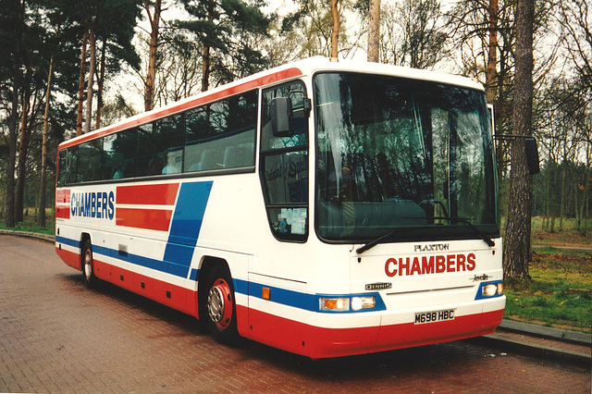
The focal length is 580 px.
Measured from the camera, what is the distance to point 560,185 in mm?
41406

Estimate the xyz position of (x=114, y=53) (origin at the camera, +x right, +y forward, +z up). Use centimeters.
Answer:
(-943, 3002, 746)

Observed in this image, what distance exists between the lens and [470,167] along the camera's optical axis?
21.6 feet

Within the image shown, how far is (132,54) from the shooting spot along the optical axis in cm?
2931

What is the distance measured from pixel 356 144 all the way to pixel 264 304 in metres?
2.06

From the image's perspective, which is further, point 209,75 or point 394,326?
point 209,75

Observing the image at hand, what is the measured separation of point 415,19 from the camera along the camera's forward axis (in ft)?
86.1

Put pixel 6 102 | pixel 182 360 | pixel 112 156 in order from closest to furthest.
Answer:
pixel 182 360 → pixel 112 156 → pixel 6 102

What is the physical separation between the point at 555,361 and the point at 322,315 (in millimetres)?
3027

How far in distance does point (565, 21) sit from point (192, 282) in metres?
15.4

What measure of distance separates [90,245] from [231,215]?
276 inches

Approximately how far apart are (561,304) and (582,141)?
2336 centimetres

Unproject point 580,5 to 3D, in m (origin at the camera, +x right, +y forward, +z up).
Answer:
(8.81, 17.92, 5.95)

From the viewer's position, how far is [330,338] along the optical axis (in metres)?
5.55

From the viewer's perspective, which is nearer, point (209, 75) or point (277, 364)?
point (277, 364)

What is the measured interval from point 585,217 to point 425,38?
32.1 meters

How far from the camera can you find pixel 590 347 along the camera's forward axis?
269 inches

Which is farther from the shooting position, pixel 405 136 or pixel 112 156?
pixel 112 156

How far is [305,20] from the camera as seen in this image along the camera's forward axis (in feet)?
99.3

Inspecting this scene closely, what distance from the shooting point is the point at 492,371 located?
634 cm

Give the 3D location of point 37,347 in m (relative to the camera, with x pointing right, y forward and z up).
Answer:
(-3.26, 7.30, -1.90)

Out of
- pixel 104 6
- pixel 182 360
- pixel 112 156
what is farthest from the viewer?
pixel 104 6

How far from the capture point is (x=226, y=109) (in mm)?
7723
